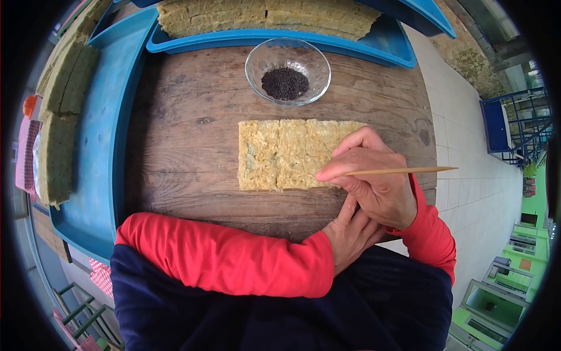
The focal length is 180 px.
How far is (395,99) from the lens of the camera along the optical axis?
0.229m

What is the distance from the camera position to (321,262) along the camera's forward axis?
157mm

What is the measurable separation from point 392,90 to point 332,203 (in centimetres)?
21.1

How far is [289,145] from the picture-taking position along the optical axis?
0.612ft

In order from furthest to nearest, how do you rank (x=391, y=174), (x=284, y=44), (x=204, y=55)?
(x=204, y=55)
(x=284, y=44)
(x=391, y=174)

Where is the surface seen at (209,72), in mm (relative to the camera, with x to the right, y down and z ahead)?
(-102, -141, 193)

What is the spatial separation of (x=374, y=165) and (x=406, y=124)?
0.179m

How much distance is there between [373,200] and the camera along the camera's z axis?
153mm

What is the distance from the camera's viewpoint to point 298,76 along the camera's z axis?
199mm

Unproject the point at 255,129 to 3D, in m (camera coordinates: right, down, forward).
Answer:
(-0.032, -0.050, 0.183)

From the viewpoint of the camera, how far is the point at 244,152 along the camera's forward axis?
180 millimetres

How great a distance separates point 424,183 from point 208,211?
332 mm

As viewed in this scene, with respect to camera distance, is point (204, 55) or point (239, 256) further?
point (204, 55)

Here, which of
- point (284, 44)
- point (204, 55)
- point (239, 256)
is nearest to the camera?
point (239, 256)

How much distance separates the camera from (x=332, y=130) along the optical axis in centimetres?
19.3

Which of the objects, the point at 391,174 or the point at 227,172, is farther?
the point at 227,172

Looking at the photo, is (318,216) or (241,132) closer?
(241,132)

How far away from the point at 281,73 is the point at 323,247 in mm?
207

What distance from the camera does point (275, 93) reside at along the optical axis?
0.194 metres

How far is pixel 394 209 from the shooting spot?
0.140 meters

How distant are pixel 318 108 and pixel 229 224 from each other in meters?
0.180

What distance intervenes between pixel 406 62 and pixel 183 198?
1.198 feet

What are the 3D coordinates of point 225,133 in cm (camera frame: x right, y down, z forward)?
(-7.0, -5.2, 19.9)
